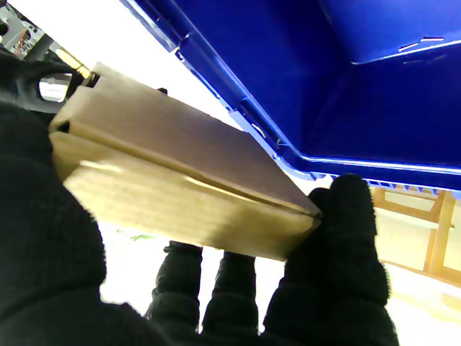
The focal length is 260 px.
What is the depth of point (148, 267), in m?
0.739
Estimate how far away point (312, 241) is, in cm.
10.8
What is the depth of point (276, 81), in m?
0.252
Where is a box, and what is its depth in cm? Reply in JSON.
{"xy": [173, 193], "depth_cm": 8.8}
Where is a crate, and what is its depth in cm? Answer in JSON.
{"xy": [403, 96], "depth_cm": 24.1}
